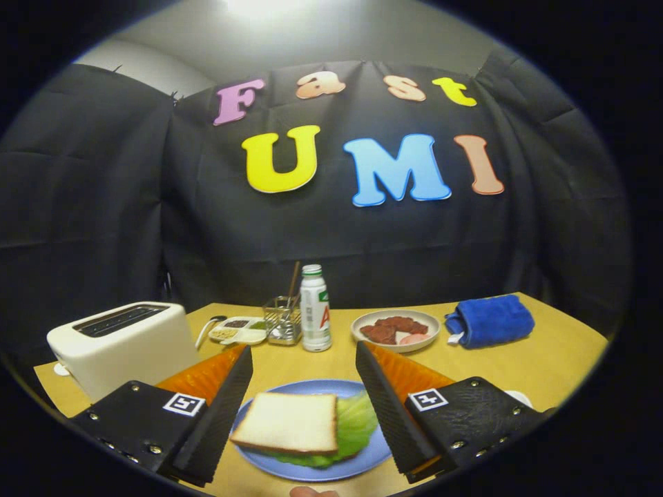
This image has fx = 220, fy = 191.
* **the spot at pixel (333, 351) range from camera:** 42.3 centimetres.
* **the spot at pixel (280, 92) z distance from camera:** 76.8 centimetres.
* **larger camera distance the spot at pixel (397, 286) or the spot at pixel (231, 339):** The spot at pixel (397, 286).
* **depth to the spot at pixel (172, 180):** 76.1 centimetres.
* **the spot at pixel (335, 119) distance to camera:** 74.4 centimetres.
